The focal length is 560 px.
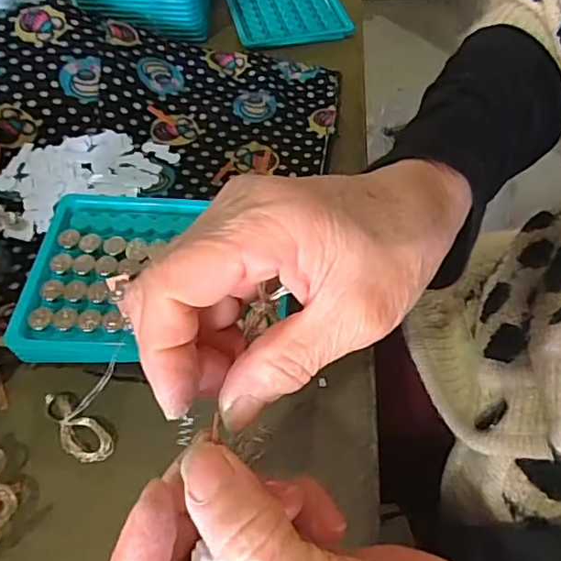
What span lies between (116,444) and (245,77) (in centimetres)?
26.9

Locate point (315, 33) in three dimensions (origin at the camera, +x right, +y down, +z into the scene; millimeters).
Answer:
(31, -209, 452)

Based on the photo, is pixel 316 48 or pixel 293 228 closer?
pixel 293 228

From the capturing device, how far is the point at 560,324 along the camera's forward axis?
0.23m

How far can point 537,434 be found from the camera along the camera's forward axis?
274 mm

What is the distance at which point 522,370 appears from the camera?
292 mm

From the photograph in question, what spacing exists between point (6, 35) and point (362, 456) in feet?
1.16

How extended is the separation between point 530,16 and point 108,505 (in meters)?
0.33

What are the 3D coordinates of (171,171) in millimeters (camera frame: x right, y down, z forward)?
(-68, -73, 367)

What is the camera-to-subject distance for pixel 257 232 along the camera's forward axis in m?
0.17

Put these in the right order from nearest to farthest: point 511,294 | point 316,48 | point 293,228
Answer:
point 293,228, point 511,294, point 316,48

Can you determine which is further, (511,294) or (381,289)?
(511,294)

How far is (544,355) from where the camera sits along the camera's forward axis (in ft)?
0.75

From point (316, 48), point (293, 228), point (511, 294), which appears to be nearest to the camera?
point (293, 228)

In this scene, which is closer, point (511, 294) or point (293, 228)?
point (293, 228)

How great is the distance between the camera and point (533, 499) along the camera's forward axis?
26.8 cm

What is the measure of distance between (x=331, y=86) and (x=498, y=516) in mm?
305

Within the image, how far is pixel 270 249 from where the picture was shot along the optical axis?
0.17 metres

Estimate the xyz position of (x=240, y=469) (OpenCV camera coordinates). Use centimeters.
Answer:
(-1.1, 5.6, 17.7)

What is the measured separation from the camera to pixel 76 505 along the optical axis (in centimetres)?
27.1

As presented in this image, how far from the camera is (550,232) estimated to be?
359mm

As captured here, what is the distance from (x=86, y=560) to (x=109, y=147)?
0.794 feet

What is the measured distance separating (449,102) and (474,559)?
0.23 meters
